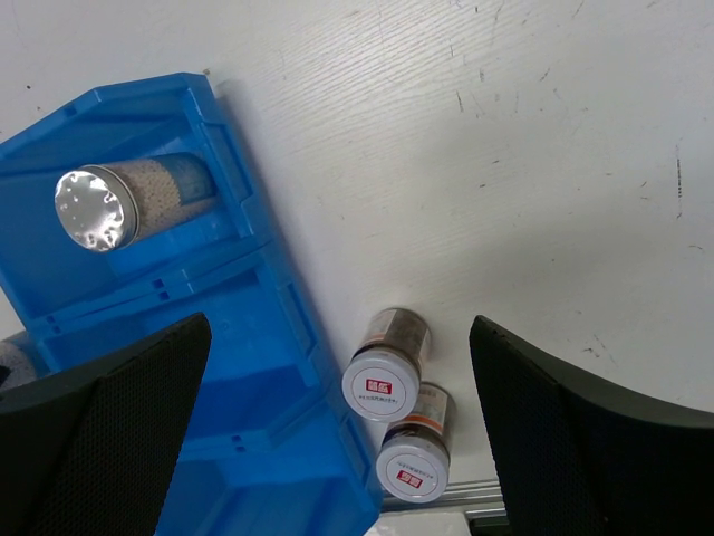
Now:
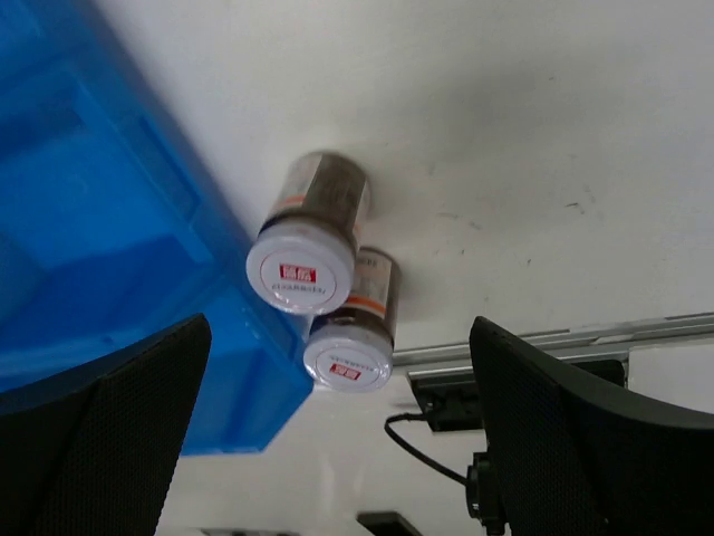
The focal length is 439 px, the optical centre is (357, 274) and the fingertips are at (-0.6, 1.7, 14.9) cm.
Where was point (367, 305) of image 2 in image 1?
[428, 423]
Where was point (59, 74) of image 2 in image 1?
[256, 256]
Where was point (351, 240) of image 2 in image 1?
[417, 365]
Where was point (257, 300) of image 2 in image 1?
[344, 424]
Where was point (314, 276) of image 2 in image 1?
[390, 389]
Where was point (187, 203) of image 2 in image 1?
[308, 343]
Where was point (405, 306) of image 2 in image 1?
[459, 438]
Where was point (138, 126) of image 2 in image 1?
[288, 290]
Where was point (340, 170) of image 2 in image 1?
[409, 319]
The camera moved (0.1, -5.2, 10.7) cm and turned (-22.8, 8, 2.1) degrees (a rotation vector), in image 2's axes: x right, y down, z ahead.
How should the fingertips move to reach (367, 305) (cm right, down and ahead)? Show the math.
In image 1: (428, 423)
Lens distortion: small
Without the rotation = (428, 423) rotated by (22.8, -8, -2.1) degrees = (365, 241)
Disparity in y = 241 - 305 = -64 px
Pixels from centre = 241 - 274 = -33 px
Depth = (focal length · move down - pixels from centre · move ahead) / disparity = (439 · (-5.2) - (-33) · 10.7) / (-64) = (-2282.8 - (-353.1)) / (-64) = -1929.7 / (-64) = 30.2 cm
Right of the camera = (x - centre x) · depth / focal length = (367 - 357) · 30.2 / 439 = 0.7 cm
Down from the camera = (y - centre y) · depth / focal length = (305 - 274) · 30.2 / 439 = 2.1 cm
Offset = (right, down, depth) - fingertips = (0.7, 2.1, 30.2) - (-0.6, 1.7, 14.9) = (1.3, 0.4, 15.3) cm
Would the fingertips close on that exact spot? no
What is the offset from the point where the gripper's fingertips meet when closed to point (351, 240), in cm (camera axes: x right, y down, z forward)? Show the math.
In image 1: (417, 365)
Lens distortion: small
Without the rotation = (417, 365) rotated by (22.8, -8, -2.1) degrees = (355, 187)
Disparity in y = 187 - 240 = -53 px
Pixels from centre = 187 - 274 = -87 px
Depth = (focal length · move down - pixels from centre · move ahead) / disparity = (439 · (-5.2) - (-87) · 10.7) / (-53) = (-2282.8 - (-930.9)) / (-53) = -1351.9 / (-53) = 25.5 cm
Right of the camera = (x - centre x) · depth / focal length = (351 - 357) · 25.5 / 439 = -0.3 cm
Down from the camera = (y - centre y) · depth / focal length = (240 - 274) · 25.5 / 439 = -2.0 cm
Offset = (right, down, depth) - fingertips = (-0.3, -2.0, 25.5) - (-0.6, 1.7, 14.9) = (0.3, -3.7, 10.6) cm
Would the fingertips close on that exact spot? no
